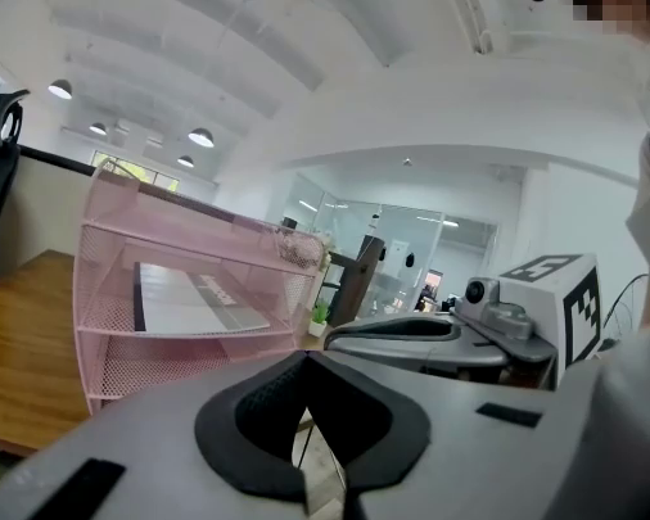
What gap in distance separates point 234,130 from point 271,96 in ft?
5.47

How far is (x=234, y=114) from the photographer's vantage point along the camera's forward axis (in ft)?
11.35

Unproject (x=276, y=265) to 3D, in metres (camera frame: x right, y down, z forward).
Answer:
(-0.053, 0.006, 0.210)

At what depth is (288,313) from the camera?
255mm

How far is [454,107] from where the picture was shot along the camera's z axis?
1.30 m

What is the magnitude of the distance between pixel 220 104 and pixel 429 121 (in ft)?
13.78

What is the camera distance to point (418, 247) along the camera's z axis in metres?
3.28

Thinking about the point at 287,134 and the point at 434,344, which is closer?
the point at 434,344

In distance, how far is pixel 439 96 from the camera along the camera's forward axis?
1.39m

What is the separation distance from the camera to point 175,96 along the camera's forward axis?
9.158 ft

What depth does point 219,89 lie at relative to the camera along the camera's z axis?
8.918ft

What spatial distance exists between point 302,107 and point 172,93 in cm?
311.5

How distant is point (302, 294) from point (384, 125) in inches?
86.77

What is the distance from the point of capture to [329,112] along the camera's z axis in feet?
7.67

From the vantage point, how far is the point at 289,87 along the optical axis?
2675 mm

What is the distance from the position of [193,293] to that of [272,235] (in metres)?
0.15

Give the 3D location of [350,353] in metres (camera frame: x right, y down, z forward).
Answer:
(0.014, 0.051, 0.101)

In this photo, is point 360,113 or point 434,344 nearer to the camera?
point 434,344

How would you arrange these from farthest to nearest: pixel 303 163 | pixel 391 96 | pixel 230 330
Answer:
pixel 303 163
pixel 391 96
pixel 230 330

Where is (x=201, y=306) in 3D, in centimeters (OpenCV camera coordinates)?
(-14.5, 5.6, 19.9)

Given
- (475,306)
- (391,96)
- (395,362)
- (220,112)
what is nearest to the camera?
(395,362)

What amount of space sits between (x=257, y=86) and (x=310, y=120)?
4.676 feet
